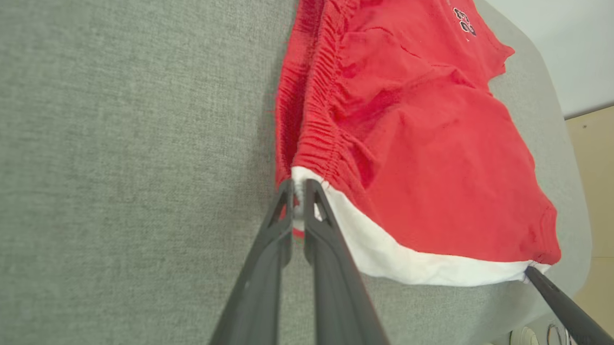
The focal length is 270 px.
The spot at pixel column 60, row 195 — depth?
It's roughly 0.090 meters from the lens.
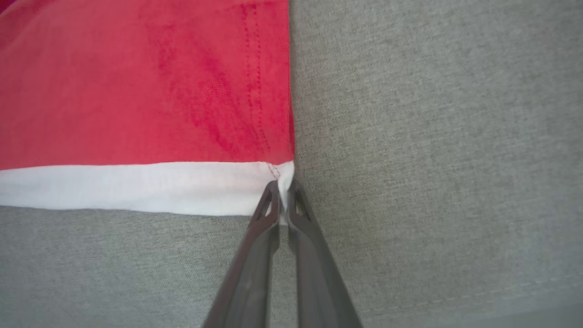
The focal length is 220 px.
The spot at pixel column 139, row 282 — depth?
It's roughly 0.110 meters from the lens.
